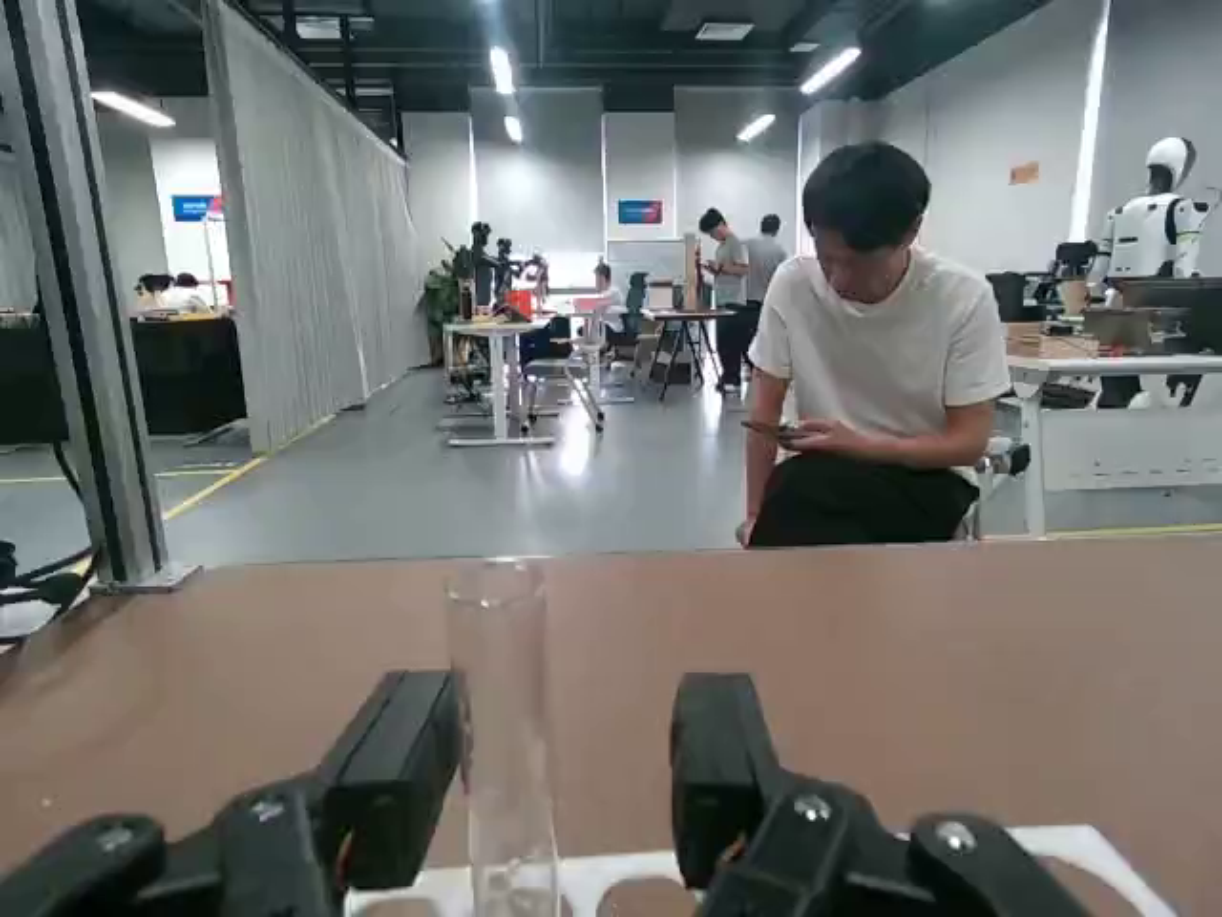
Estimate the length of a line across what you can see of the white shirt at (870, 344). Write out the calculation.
Actual size ≈ 46.5 cm
Opposite edges: (751, 353), (1002, 336)
Size in the image = √((1002 − 751)² + (353 − 336)²) = 252 px
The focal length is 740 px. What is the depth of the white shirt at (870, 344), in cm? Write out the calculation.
Distance from the camera = focal length × actual size / size in the image = 740 × 46.5 / 252 = 136.5 cm
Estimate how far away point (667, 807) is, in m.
0.332
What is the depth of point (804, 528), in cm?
131.8
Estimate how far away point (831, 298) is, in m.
1.385
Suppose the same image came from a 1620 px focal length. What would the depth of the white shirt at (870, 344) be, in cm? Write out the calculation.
Distance from the camera = focal length × actual size / size in the image = 1620 × 46.5 / 252 = 298.9 cm
